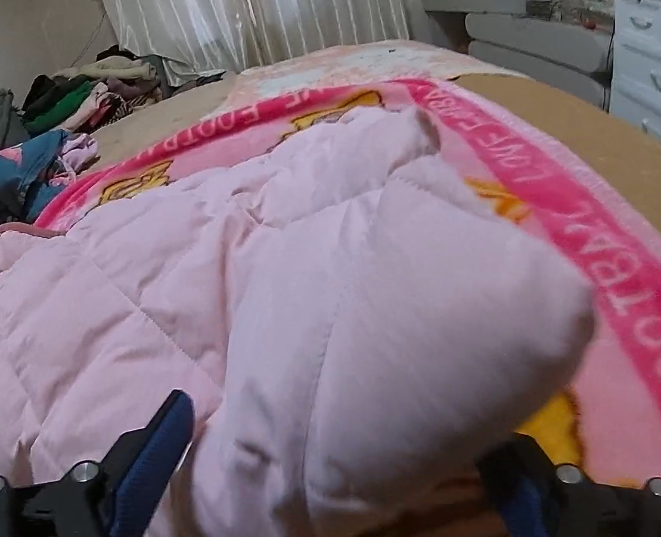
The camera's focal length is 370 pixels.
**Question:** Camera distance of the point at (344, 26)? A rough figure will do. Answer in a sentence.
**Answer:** The point at (344, 26) has a depth from the camera of 2306 millimetres.

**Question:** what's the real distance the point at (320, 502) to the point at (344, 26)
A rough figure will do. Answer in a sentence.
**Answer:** The Euclidean distance from the point at (320, 502) to the point at (344, 26) measures 2914 millimetres.

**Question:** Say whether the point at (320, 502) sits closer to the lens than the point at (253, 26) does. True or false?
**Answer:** True.

